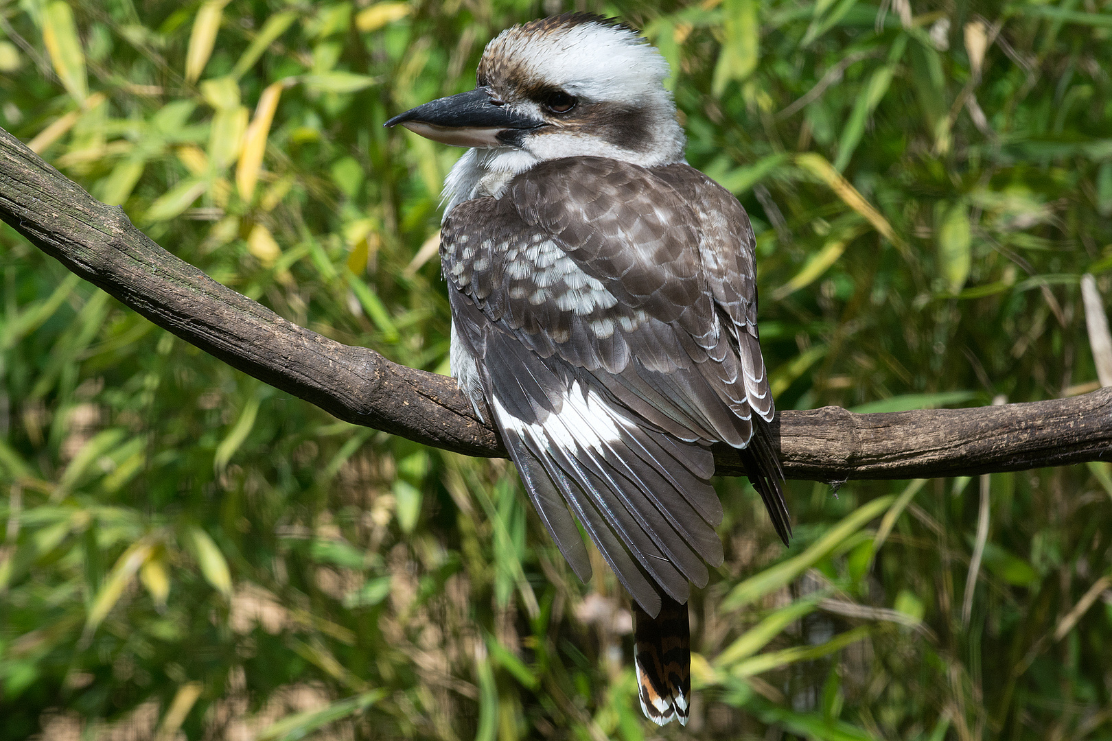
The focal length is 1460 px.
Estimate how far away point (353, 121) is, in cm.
92.9
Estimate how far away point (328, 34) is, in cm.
89.7
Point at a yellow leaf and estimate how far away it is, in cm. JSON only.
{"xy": [257, 141], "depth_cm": 84.3}
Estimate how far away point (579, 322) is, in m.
0.736
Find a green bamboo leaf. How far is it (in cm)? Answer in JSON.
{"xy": [804, 559], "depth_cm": 85.4}
